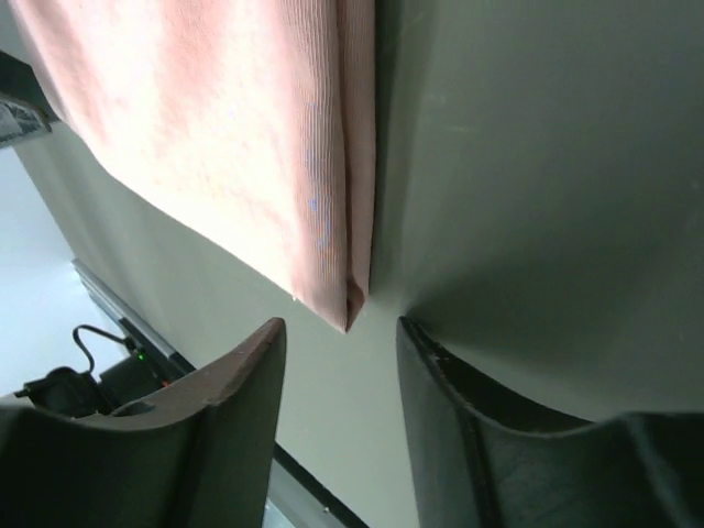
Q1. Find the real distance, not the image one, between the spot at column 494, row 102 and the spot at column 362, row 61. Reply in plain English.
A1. A straight line from the spot at column 494, row 102 to the spot at column 362, row 61 would be 3.0 cm long.

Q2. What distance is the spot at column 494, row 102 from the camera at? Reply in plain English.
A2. By my estimate, the spot at column 494, row 102 is 8.8 cm from the camera.

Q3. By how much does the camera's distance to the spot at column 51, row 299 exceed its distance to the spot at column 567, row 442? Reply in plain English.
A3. Seen from the camera, the spot at column 51, row 299 lies further off than the spot at column 567, row 442 by about 69.5 cm.

